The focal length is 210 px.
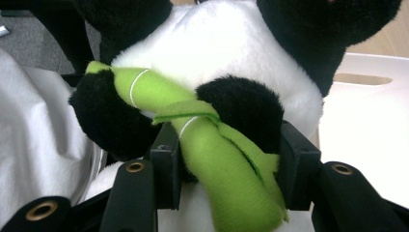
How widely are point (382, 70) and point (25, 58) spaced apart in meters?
1.360

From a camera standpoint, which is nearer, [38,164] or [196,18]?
[196,18]

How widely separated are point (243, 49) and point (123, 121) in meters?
0.058

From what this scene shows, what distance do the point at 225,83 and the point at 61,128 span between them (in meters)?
0.363

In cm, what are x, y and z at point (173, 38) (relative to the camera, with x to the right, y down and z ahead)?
(-1.2, -3.1, 8.5)

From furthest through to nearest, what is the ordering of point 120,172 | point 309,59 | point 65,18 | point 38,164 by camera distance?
point 65,18
point 38,164
point 309,59
point 120,172

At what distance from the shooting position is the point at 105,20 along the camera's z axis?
8.4 cm

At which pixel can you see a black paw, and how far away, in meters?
[241, 110], 0.076 meters

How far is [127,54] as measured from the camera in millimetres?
92

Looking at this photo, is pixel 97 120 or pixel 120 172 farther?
pixel 97 120

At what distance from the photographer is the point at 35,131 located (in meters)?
0.313

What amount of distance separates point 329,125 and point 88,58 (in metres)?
0.566

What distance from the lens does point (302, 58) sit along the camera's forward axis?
8.6 centimetres

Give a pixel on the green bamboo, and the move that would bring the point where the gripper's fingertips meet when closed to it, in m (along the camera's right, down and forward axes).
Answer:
(212, 156), offset (-0.006, 0.007, -0.040)

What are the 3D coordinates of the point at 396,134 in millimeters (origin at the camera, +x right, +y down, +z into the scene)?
(287, 28, 312)

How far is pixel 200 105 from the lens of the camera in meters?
0.076

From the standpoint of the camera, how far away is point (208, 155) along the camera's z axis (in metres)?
0.073

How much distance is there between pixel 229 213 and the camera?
6.7cm

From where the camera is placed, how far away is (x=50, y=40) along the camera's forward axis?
1.063 m
